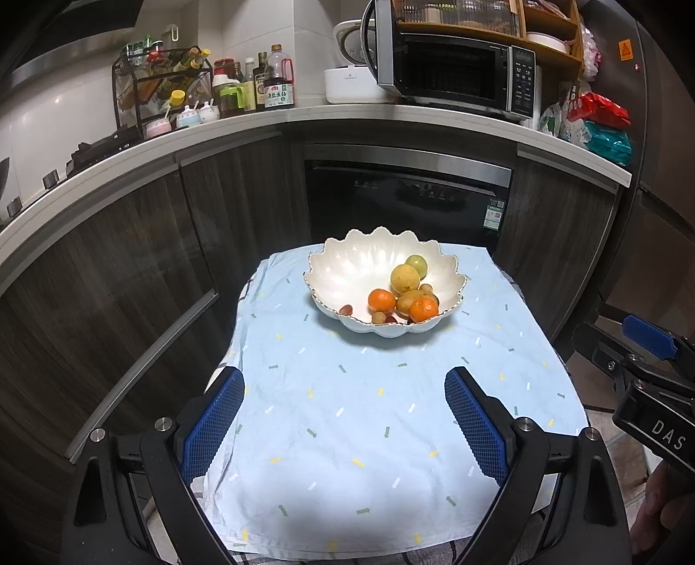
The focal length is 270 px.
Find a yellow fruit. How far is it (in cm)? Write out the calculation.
Position in the image: (404, 277)
Endpoints: (390, 282), (418, 273)
Apparent span = √((418 - 390)² + (282 - 273)²) = 29 px
Actual span ≈ 5.2 cm
Depth = focal length × actual span / apparent span = 270 × 5.2 / 29 = 48.4 cm
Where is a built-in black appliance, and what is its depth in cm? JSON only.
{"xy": [450, 199], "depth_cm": 62.6}
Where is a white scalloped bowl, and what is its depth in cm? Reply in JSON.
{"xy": [355, 265], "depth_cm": 54.6}
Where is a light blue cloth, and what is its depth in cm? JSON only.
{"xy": [343, 456], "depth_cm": 27.5}
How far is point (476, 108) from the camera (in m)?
0.609
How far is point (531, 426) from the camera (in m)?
0.064
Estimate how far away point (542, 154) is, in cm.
43.4
